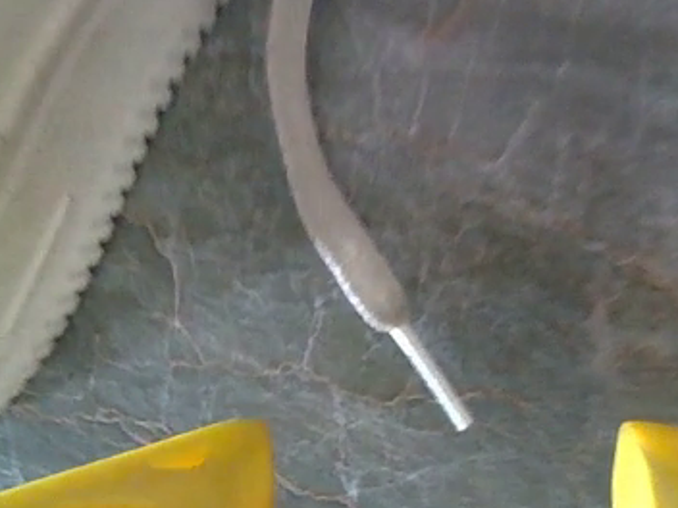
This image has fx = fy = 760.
the depth at pixel (553, 226) (cm)? Format: JSON
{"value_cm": 10.8}
Looking at this photo, what's the depth of pixel (601, 374) (cm)? Format: JSON
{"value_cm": 11.1}
Work out how far pixel (615, 172) is from the camera's viewpoint. In cm, please. Format: JSON
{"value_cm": 10.3}
what is distance of pixel (166, 193) to the camera
In cm, please. Format: JSON
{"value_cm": 12.6}
camera to pixel (384, 8) longer than camera to pixel (235, 485)? Format: JSON
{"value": true}
please estimate depth for pixel (112, 29)
In cm, please. Format: JSON
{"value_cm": 9.9}
